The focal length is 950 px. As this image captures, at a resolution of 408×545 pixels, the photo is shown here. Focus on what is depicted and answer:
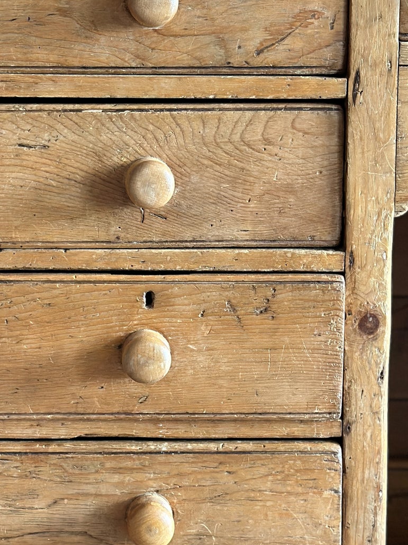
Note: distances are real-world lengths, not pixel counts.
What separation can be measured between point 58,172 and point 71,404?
0.24m

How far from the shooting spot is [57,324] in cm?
99

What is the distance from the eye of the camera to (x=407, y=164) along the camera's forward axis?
100cm

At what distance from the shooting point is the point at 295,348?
998mm

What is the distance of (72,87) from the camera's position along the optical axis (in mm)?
969

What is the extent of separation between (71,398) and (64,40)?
370 millimetres

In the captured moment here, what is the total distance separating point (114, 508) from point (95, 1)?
20.8 inches

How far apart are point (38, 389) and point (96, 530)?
0.54 ft

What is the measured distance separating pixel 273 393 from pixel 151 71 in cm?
36

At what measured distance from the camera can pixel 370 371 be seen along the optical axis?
3.30ft

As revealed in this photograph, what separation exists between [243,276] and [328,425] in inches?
7.3

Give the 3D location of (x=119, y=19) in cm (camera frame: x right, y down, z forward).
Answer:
(-9, -26, 96)

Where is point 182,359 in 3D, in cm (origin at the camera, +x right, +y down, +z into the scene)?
(-2, 9, 100)

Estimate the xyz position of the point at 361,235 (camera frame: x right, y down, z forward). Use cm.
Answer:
(17, -4, 100)

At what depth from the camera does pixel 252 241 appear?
992mm

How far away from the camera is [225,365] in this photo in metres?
1.00

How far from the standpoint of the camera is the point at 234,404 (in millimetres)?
1001

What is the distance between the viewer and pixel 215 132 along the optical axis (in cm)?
98
